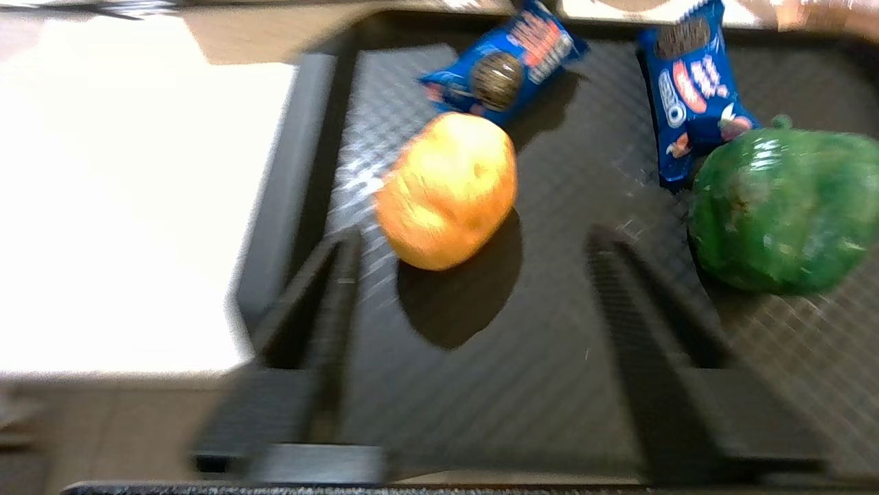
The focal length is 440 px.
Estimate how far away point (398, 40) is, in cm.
33.8
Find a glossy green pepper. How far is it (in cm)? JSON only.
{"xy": [785, 186], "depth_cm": 20.0}
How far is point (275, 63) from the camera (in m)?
0.344
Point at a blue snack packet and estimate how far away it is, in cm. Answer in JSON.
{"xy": [520, 53], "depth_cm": 27.0}
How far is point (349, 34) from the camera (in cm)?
33.8
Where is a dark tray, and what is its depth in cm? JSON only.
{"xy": [477, 383], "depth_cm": 22.9}
